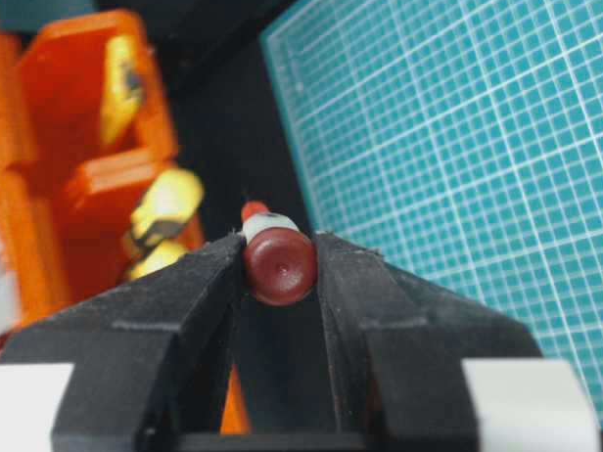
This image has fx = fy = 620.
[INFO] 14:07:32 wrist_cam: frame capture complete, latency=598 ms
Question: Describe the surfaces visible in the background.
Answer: There is a dark, nearly black surface with a teal mat marked with a pale grid lying on it.

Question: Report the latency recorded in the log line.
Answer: The recorded latency is 598 ms.

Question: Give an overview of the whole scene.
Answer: A dark gripper at the bottom of the view holds a small object with a rounded, dark red end. Behind it, a blurry orange bin with yellow items is on the left, and a teal gridded mat is on the right, with a dark surface between them.

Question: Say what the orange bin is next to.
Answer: The orange bin is next to a teal mat with a pale grid, with a strip of dark surface between them.

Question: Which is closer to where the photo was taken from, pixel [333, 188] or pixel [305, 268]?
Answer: pixel [305, 268]

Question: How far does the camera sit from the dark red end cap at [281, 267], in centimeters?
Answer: 14.7

